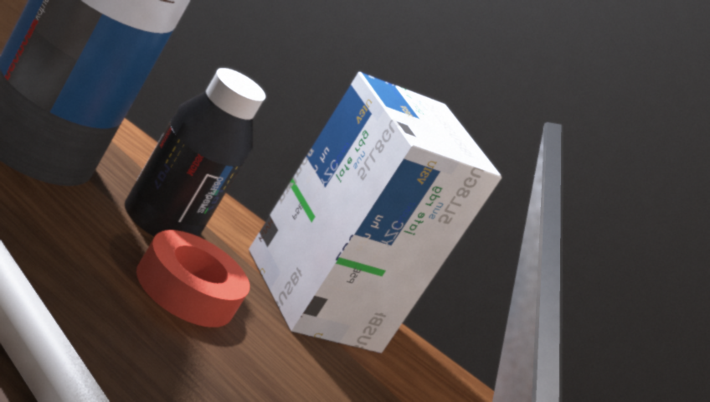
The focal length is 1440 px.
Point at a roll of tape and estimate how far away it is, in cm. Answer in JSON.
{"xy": [180, 285], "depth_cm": 74.1}
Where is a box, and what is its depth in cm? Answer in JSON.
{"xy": [371, 214], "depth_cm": 77.1}
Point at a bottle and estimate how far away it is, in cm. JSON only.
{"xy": [197, 157], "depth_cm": 78.7}
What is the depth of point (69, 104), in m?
0.77
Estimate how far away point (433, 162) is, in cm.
76.5
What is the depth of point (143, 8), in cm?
75.2
